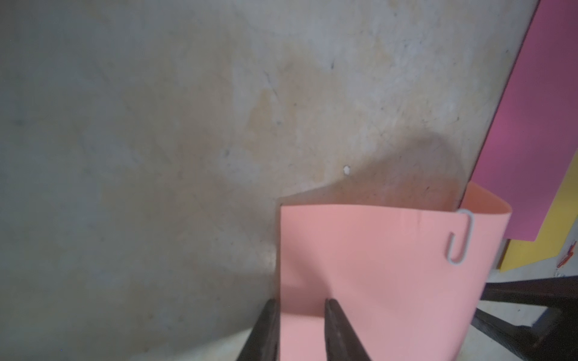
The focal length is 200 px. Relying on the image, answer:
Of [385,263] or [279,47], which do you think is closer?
[279,47]

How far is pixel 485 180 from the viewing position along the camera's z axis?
0.130 meters

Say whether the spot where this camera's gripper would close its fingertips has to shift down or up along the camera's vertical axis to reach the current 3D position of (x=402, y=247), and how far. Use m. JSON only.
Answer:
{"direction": "up", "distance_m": 0.024}

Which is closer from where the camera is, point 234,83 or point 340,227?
point 234,83

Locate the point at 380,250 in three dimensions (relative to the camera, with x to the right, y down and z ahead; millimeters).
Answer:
(40, 27, 98)

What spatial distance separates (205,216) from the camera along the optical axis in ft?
0.228

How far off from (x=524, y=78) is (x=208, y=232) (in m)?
0.187

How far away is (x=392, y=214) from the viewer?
0.312 ft

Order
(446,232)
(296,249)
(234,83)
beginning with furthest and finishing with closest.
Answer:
(446,232), (296,249), (234,83)

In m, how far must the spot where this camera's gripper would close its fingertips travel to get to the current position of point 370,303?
0.039

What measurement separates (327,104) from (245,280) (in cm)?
7.2

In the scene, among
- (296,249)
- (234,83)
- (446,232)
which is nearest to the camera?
(234,83)

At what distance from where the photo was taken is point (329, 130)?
0.080m

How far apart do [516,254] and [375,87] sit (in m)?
0.218

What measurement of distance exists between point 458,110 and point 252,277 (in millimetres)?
127

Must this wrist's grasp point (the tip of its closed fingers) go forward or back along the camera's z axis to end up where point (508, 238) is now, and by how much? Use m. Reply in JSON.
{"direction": "forward", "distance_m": 0.072}

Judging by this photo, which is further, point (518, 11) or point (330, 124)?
point (518, 11)

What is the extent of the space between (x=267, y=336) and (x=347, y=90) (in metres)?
0.089

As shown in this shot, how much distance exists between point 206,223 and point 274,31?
0.063 metres

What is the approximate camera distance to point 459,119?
10.7cm

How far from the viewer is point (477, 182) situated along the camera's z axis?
0.128m

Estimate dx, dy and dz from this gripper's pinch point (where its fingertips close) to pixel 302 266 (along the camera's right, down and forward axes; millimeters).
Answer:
(3, -20, -8)

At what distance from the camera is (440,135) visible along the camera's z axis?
0.344ft

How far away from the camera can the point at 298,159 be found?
78mm

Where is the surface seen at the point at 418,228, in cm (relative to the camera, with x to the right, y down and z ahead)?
(6.1, 1.7, 10.1)

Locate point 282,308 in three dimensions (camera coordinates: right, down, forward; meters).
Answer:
(-0.006, 0.049, 0.090)

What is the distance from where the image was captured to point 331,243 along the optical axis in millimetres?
89
